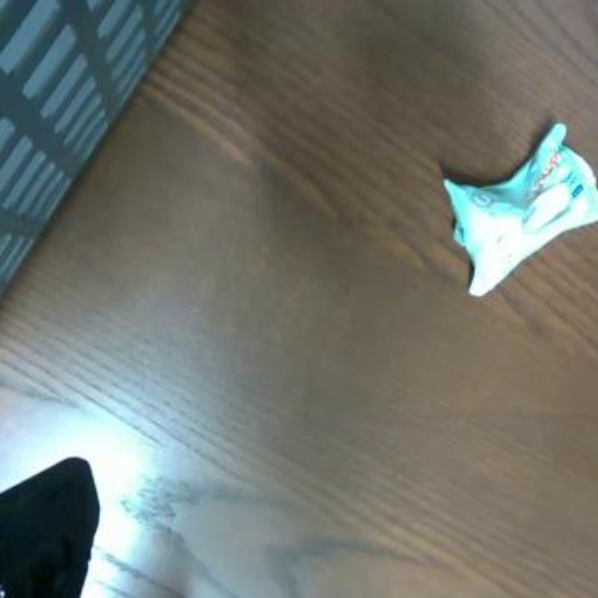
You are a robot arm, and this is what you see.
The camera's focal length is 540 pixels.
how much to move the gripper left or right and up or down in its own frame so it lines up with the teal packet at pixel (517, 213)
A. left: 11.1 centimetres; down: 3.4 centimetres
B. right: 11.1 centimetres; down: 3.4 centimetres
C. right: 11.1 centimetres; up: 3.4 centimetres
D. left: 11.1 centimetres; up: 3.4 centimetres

B. right: 11.1 centimetres; down: 3.4 centimetres

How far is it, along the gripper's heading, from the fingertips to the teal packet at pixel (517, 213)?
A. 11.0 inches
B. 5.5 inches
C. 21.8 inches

A. 11.0 inches

